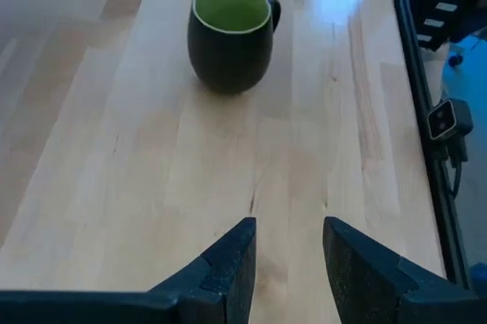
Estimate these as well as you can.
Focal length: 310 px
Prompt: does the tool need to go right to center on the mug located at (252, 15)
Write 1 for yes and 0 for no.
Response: 0

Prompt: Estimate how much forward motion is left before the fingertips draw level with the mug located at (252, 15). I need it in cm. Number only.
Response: 30.0

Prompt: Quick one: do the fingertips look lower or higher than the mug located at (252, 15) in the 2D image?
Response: lower

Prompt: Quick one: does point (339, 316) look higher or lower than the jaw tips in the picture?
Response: lower

